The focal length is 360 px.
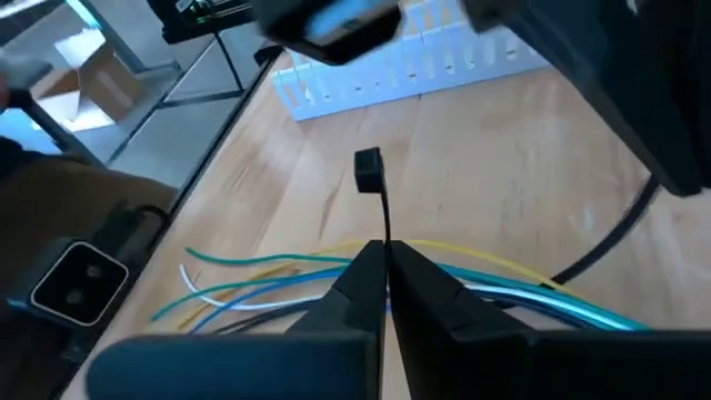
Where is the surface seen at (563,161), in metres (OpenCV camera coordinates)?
(0.118, -0.021, 0.199)

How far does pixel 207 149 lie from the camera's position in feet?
1.097

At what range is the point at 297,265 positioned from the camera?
21.8cm

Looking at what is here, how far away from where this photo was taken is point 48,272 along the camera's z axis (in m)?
0.207

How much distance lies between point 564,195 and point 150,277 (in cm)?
27.0

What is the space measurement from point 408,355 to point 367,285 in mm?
23

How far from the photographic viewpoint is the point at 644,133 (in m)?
0.080

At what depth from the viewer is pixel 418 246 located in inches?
7.82

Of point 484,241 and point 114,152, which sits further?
point 114,152

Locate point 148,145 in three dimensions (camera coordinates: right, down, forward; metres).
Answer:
(-1.073, -0.286, 1.865)

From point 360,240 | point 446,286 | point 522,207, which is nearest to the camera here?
point 446,286

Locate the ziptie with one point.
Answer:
(369, 171)

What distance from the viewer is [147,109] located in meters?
2.164

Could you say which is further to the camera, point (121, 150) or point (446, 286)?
point (121, 150)

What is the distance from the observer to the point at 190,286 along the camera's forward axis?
0.773 feet

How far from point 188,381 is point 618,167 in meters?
0.219

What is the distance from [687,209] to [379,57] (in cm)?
19.7

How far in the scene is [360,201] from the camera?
0.233 metres
